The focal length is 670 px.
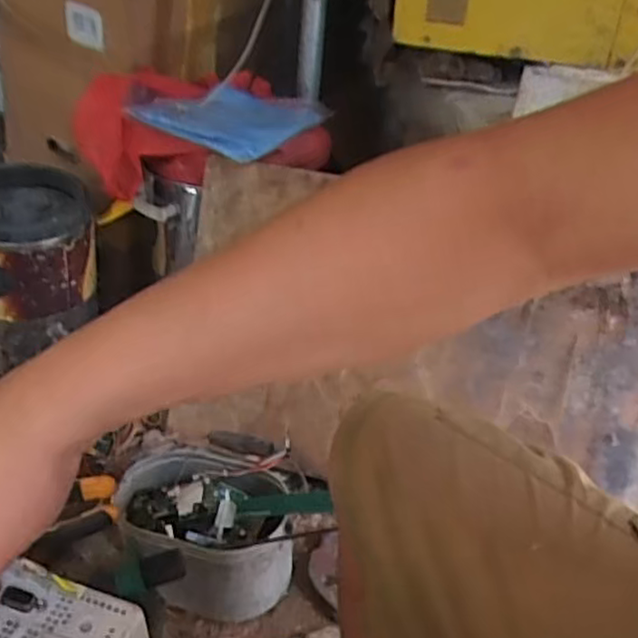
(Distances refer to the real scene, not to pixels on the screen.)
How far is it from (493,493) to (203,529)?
1.845ft

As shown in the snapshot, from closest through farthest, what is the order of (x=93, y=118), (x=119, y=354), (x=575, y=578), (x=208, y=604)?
(x=119, y=354)
(x=575, y=578)
(x=208, y=604)
(x=93, y=118)

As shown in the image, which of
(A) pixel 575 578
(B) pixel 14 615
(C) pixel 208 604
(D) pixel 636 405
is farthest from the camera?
(D) pixel 636 405

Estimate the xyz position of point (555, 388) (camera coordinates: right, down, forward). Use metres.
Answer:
(0.359, 0.105, 1.015)

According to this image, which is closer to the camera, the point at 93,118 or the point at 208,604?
the point at 208,604

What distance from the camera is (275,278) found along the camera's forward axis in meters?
0.26

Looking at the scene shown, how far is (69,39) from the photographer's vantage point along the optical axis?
4.334 ft

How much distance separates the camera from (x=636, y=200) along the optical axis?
23.6 centimetres

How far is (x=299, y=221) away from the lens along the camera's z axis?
26.9 centimetres

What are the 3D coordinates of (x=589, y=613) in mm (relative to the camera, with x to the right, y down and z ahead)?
(159, 173, 392)

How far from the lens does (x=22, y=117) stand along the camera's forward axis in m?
1.47

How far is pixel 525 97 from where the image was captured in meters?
1.08

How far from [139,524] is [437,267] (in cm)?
76.2

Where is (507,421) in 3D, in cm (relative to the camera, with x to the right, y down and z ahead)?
(29.3, 16.0, 104.2)

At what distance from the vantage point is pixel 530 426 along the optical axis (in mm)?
1038

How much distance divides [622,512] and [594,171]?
282 millimetres

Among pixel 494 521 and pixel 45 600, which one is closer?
pixel 45 600

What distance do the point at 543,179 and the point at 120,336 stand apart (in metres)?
0.17

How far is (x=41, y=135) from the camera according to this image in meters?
1.49

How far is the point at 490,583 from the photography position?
40.7cm

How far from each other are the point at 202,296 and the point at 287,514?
0.65 metres

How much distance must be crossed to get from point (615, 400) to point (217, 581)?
62.6 cm

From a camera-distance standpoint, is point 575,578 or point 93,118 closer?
point 575,578
